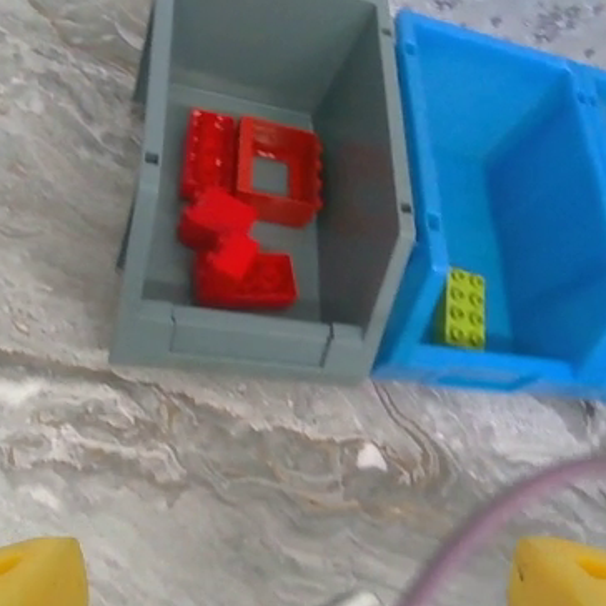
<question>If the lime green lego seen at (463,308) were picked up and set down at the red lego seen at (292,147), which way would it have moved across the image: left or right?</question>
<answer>Left.</answer>
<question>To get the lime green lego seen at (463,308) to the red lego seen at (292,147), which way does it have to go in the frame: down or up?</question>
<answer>Up.</answer>
